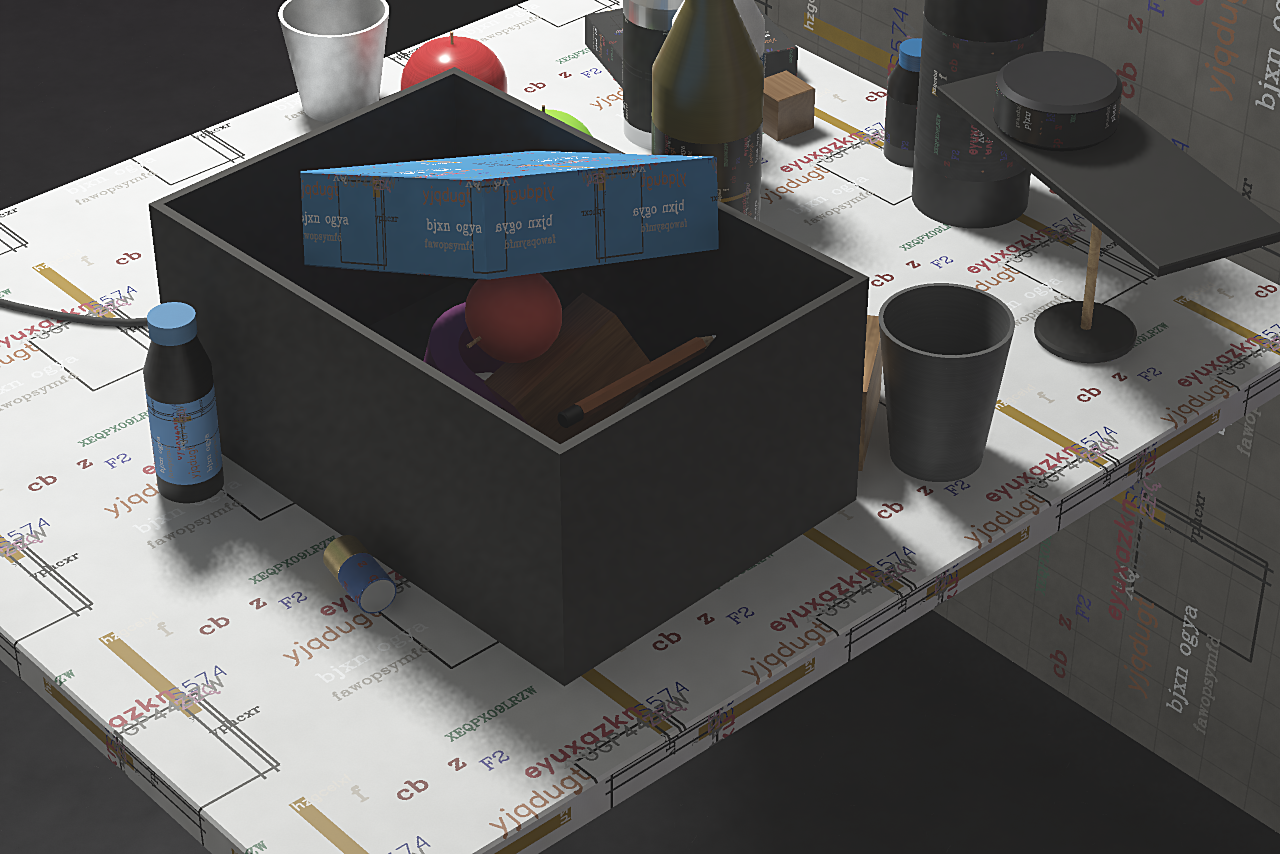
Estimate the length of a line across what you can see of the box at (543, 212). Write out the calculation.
Real size ~ 26.0 cm
Endpoints: (303, 233), (717, 197)
Size in pixels = sqrt((717 - 303)**2 + (233 - 197)**2) = 416 px
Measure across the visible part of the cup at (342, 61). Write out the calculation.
Real size ~ 7.1 cm
Endpoints: (291, 61), (382, 61)
Size in pixels = 382 - 291 = 91 px
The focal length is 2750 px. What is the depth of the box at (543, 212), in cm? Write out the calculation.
Distance = focal length * real size / size in pixels = 2750 * 26.0 / 416 = 171.9 cm
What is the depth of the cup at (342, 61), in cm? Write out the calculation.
Distance = focal length * real size / size in pixels = 2750 * 7.1 / 91 = 214.6 cm
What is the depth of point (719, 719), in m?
1.619
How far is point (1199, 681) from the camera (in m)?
2.399
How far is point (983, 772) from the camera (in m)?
2.462
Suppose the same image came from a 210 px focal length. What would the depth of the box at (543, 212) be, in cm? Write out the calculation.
Distance = focal length * real size / size in pixels = 210 * 26.0 / 416 = 13.1 cm
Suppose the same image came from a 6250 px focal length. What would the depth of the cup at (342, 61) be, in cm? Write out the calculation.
Distance = focal length * real size / size in pixels = 6250 * 7.1 / 91 = 487.6 cm
